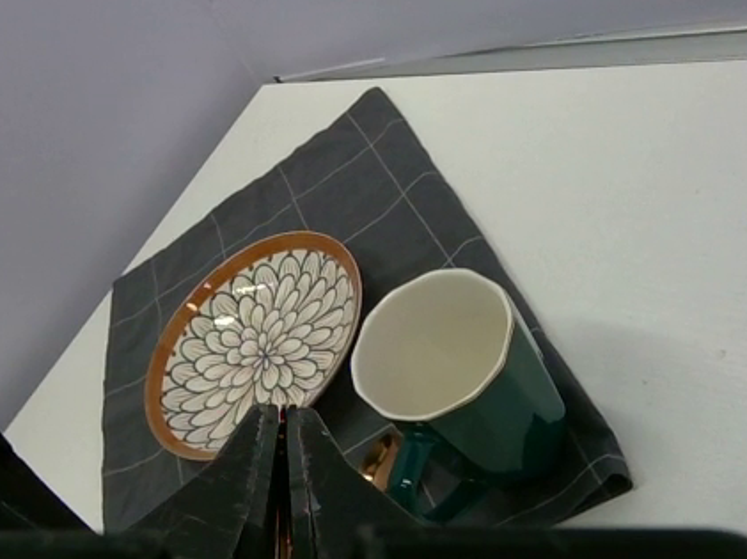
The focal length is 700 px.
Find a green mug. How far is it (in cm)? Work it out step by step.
Pixel: (448, 361)
Edges: (397, 287), (495, 486)
Apparent size = sqrt((495 - 397)^2 + (486 - 287)^2) = 222 px
Actual size: about 11.4 cm
Depth = focal length * actual size / apparent size = 700 * 11.4 / 222 = 35.9 cm
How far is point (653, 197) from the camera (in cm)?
43.2
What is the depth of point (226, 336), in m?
0.600
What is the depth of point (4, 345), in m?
0.791
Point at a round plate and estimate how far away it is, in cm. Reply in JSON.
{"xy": [265, 332], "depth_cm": 57.4}
